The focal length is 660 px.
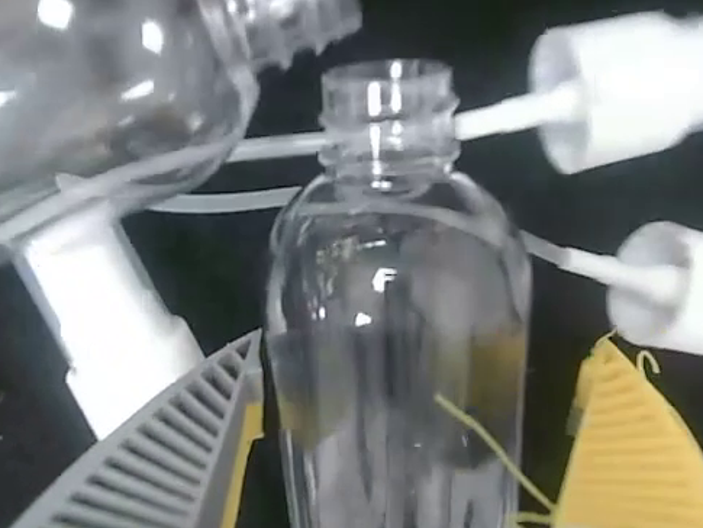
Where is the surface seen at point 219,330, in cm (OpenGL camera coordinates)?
(-2.7, -1.4, -13.7)

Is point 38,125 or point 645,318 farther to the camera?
point 645,318

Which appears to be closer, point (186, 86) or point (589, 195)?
point (186, 86)

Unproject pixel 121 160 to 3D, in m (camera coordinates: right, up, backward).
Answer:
(-0.035, 0.016, -0.099)

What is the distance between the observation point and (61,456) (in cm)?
14.4

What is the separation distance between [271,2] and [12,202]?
0.05 metres

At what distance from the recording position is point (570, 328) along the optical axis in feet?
0.47

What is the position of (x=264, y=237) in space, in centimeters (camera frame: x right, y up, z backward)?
(-1.7, 0.5, -13.0)

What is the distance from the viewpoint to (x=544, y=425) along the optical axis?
5.95 inches

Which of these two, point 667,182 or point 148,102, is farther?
point 667,182

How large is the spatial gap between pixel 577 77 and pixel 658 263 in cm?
4.1

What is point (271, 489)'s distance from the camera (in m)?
0.15

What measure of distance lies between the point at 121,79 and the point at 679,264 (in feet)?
0.33

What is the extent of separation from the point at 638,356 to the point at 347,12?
0.10m

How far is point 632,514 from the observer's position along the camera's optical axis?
0.09 m

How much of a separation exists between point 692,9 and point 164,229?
10.8cm

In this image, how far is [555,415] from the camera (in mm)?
150

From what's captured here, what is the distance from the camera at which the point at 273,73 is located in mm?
120

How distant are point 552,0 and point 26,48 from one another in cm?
8.9

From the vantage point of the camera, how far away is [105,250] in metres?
0.11

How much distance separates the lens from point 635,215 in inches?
5.29
